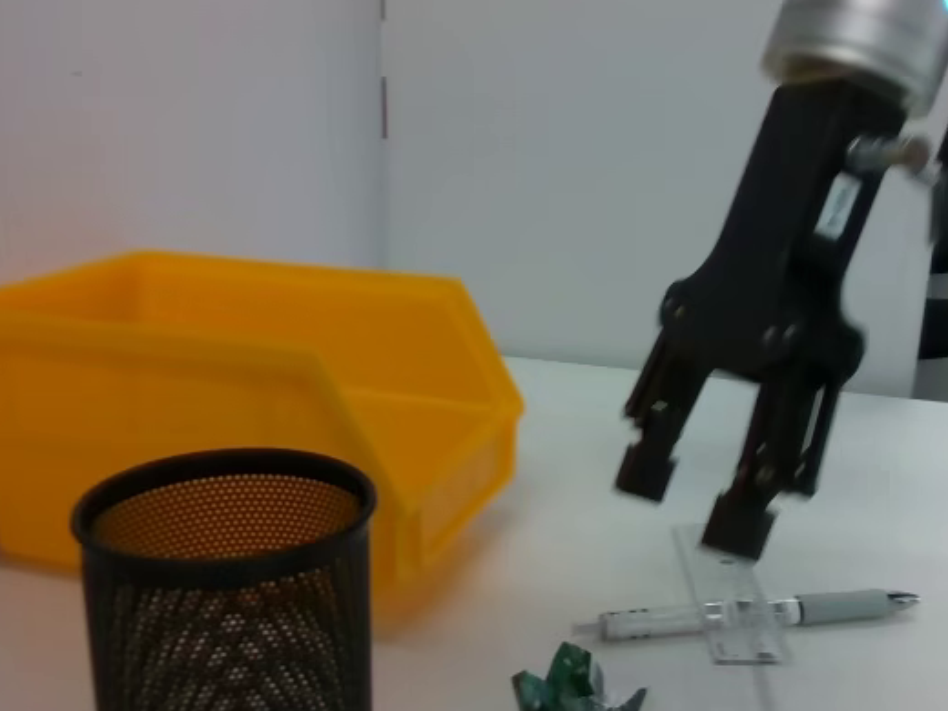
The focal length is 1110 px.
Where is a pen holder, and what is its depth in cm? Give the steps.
Position in the image: (230, 635)
Edges: (90, 641), (370, 641)
Size in the image = 370 - 90 = 280 px
Physical size ~ 7.5 cm
Depth = focal length * physical size / size in the image = 1110 * 7.5 / 280 = 29.7 cm
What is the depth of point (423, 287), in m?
0.53
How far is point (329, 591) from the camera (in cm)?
30.0
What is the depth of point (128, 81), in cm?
56.5
